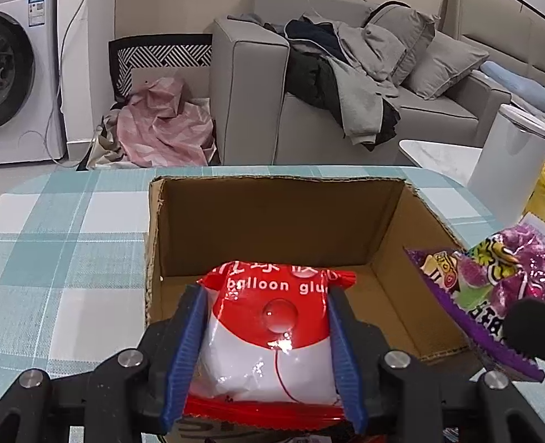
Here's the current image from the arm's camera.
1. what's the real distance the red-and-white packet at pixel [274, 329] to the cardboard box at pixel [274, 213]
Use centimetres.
20 cm
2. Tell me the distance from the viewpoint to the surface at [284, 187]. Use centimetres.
29 cm
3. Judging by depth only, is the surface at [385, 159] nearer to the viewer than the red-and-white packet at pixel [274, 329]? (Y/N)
N
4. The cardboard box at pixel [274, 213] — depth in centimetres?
31 cm
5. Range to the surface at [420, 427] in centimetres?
5 cm
